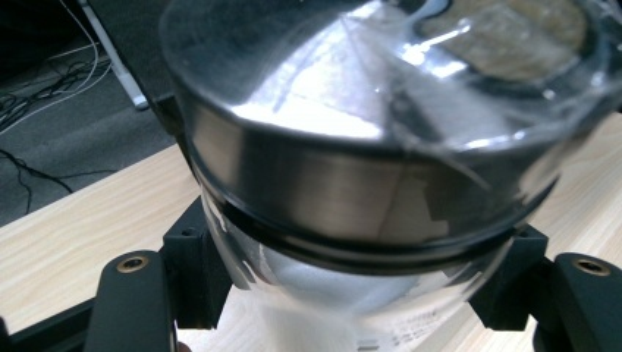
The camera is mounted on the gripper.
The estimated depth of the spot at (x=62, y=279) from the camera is 30.8 centimetres.
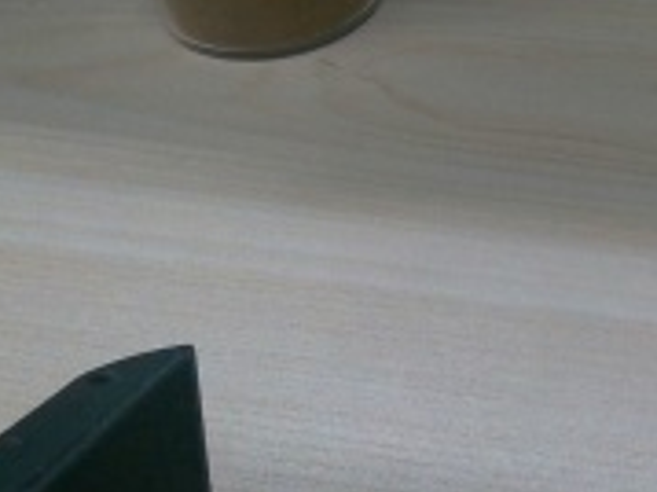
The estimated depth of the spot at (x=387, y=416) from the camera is 19.5 centimetres.
